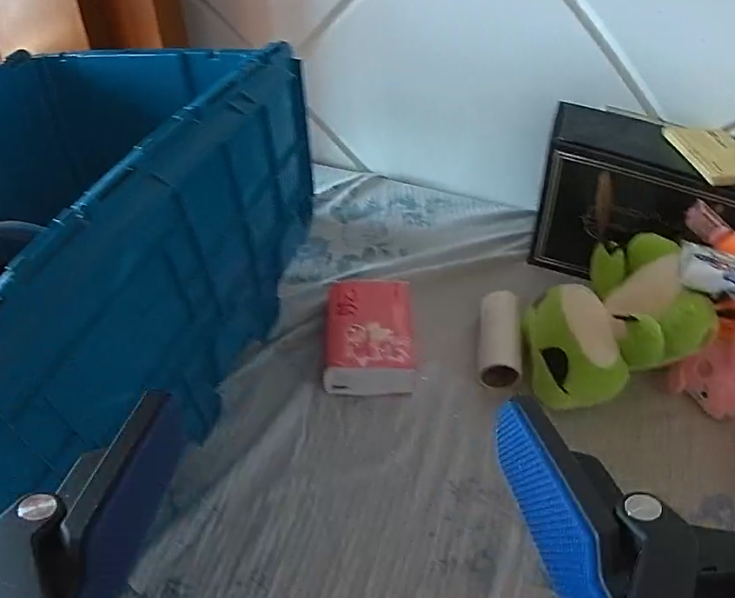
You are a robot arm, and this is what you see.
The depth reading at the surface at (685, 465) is 46.1 cm.
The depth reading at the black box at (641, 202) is 53.0 cm.
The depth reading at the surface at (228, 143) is 36.1 cm.
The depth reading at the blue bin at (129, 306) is 30.3 cm.
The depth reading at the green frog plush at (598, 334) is 46.6 cm.
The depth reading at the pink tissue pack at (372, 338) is 53.3 cm.
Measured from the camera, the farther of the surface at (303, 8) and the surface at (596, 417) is the surface at (303, 8).
